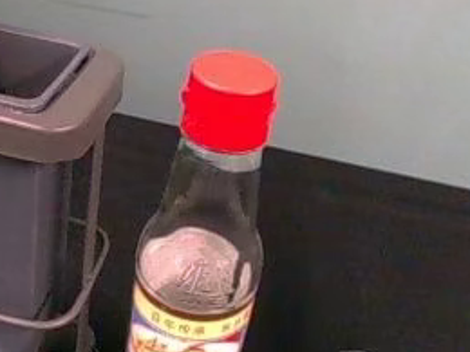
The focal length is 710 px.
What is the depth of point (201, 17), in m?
0.802
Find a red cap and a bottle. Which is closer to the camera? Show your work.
Red cap: at (228, 96), depth: about 21.5 cm
Bottle: at (201, 250), depth: about 24.3 cm
Depths: 21.5 < 24.3
Closer: red cap
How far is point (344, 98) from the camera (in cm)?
81.1
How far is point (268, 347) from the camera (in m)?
0.351
